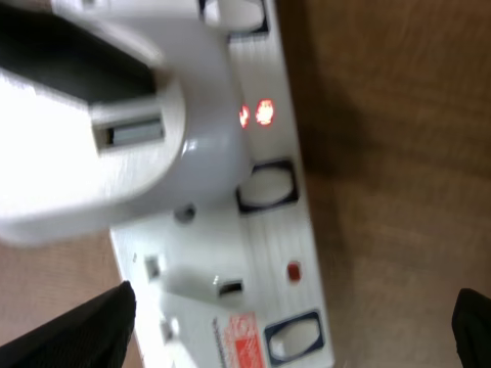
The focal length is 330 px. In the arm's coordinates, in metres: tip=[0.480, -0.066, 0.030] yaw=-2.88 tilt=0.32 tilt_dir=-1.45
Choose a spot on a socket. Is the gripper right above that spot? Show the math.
Socket: at (267, 266)
Where the gripper would land: (292, 283)
Gap right in the image ≈ -0.008 m
Gap up in the image ≈ 0.006 m
Image right, in the arm's axes = (cos(yaw), sin(yaw)) = (cos(-2.88), sin(-2.88)) = (-0.966, -0.259)
Image up, in the arm's axes = (-sin(yaw), cos(yaw)) = (0.259, -0.966)
Move = gap right × image right + gap up × image up = -0.008 × (-0.966, -0.259) + 0.006 × (0.259, -0.966) = (0.009, -0.004) m
Goal = tip + move = (0.480, -0.066) + (0.009, -0.004) = (0.489, -0.070) m
Distance to move = √(0.009² + (-0.004)²) = 0.010 m
Lined up (within 0.02 m)? 0.010 < 0.02, so yes
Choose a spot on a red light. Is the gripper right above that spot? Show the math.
Red light: at (267, 112)
Where the gripper would land: (292, 283)
Gap right in the image ≈ -0.008 m
Gap up in the image ≈ 0.055 m
Image right, in the arm's axes = (cos(yaw), sin(yaw)) = (cos(-2.88), sin(-2.88)) = (-0.966, -0.259)
Image up, in the arm's axes = (-sin(yaw), cos(yaw)) = (0.259, -0.966)
Move = gap right × image right + gap up × image up = -0.008 × (-0.966, -0.259) + 0.055 × (0.259, -0.966) = (0.022, -0.051) m
Goal = tip + move = (0.480, -0.066) + (0.022, -0.051) = (0.502, -0.117) m
Distance to move = √(0.022² + (-0.051)²) = 0.056 m
Lined up (within 0.02 m)? 0.056 ≥ 0.02, so no
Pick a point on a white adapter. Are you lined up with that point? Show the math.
White adapter: at (83, 112)
Where the gripper would land: (292, 283)
Gap right in the image ≈ -0.044 m
Gap up in the image ≈ 0.051 m
Image right, in the arm's axes = (cos(yaw), sin(yaw)) = (cos(-2.88), sin(-2.88)) = (-0.966, -0.259)
Image up, in the arm's axes = (-sin(yaw), cos(yaw)) = (0.259, -0.966)
Move = gap right × image right + gap up × image up = -0.044 × (-0.966, -0.259) + 0.051 × (0.259, -0.966) = (0.056, -0.038) m
Goal = tip + move = (0.480, -0.066) + (0.056, -0.038) = (0.536, -0.104) m
Distance to move = √(0.056² + (-0.038)²) = 0.068 m
Lined up (within 0.02 m)? 0.068 ≥ 0.02, so no
